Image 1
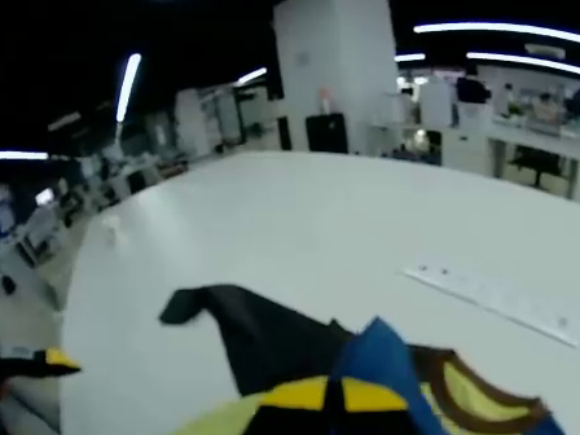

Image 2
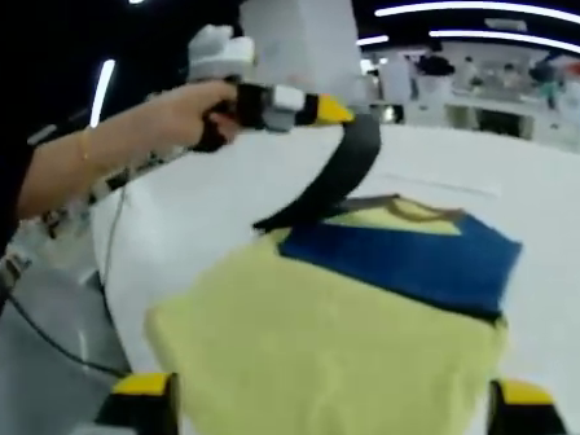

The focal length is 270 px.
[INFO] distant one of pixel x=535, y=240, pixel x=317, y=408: pixel x=535, y=240
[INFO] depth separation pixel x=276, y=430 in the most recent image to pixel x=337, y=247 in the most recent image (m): 0.20
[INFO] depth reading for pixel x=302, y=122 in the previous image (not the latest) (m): 2.93
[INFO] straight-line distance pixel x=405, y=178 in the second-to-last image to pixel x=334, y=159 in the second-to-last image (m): 0.41
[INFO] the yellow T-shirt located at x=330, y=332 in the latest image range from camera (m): 0.24
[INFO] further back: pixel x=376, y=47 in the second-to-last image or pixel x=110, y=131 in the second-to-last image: pixel x=110, y=131 in the second-to-last image
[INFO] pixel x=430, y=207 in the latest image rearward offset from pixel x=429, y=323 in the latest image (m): 0.19
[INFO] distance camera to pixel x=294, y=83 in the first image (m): 2.80
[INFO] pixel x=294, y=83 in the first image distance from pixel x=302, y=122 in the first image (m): 0.47
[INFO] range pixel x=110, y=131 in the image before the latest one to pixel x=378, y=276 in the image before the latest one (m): 5.82
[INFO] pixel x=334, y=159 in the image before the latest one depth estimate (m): 1.16
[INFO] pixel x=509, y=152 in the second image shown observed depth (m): 0.60
